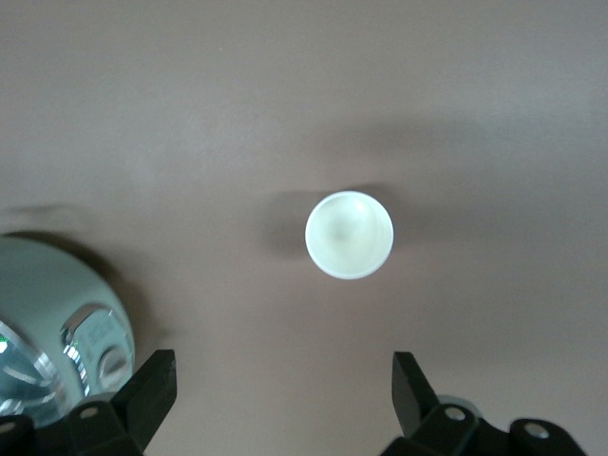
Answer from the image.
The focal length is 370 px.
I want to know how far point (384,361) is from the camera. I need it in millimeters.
442 mm
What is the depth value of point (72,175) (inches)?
15.4 in
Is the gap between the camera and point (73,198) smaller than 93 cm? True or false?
true
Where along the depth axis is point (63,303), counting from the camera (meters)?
0.333 m
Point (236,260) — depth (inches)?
16.3 in
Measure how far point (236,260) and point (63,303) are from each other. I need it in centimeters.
16.7 cm
